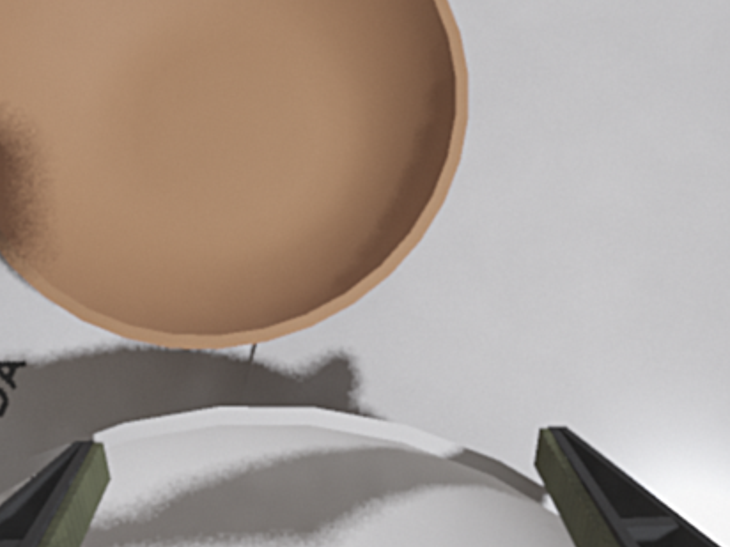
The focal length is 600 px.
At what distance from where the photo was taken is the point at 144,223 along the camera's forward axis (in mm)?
155

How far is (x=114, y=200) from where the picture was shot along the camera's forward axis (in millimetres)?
155

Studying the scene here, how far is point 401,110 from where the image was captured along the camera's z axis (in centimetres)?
15.5

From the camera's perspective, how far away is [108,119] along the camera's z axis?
0.160m

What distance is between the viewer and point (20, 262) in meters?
0.130

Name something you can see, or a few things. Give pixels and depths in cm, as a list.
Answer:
- bowl (211, 107): 16.2 cm

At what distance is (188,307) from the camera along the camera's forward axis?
0.460ft

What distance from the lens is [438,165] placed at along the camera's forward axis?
140 mm

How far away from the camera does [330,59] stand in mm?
165
